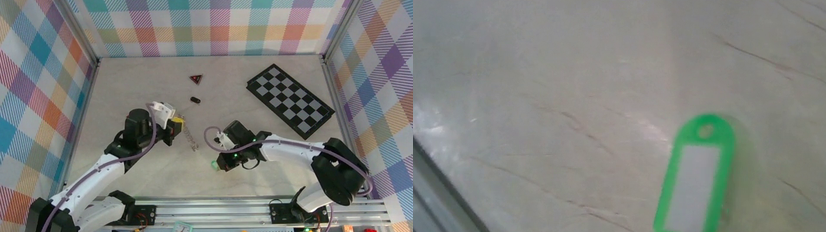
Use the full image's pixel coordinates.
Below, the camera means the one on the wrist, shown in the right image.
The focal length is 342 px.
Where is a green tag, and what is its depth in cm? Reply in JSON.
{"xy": [695, 183], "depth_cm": 11.2}
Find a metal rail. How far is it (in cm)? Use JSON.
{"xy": [446, 218], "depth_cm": 21.3}
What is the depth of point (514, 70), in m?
0.164
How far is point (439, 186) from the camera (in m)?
0.212
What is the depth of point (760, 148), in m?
0.112
